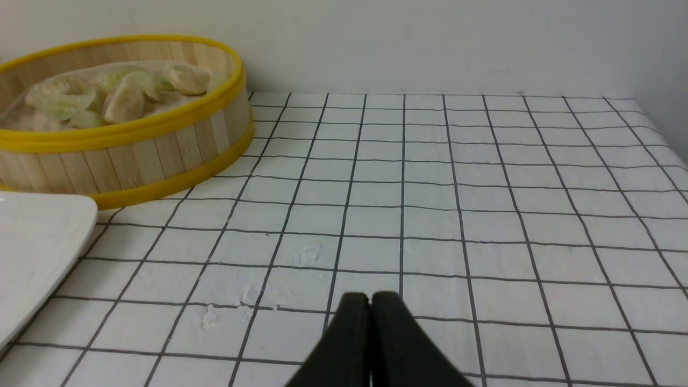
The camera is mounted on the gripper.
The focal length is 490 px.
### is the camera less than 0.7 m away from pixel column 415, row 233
yes

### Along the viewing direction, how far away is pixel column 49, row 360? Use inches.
about 11.2 in

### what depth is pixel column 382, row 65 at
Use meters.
about 0.574 m

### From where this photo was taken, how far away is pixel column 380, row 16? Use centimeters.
about 53.9 cm

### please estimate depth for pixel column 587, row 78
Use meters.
about 0.565 m

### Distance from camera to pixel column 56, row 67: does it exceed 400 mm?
yes

